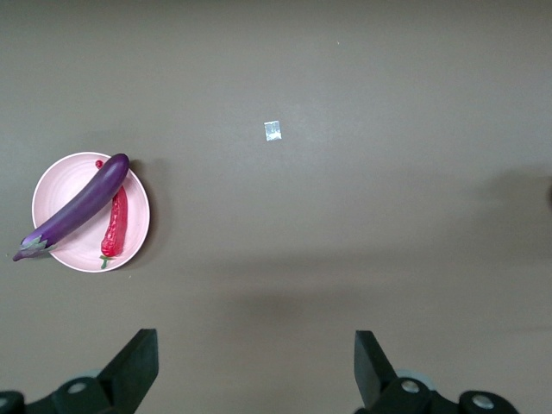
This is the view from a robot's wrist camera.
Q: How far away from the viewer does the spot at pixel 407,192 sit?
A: roughly 54.1 cm
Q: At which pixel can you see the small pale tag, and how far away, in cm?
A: 273,129, 54.4 cm
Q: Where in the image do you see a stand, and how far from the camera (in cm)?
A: I can't answer that: there isn't a stand in the photo.
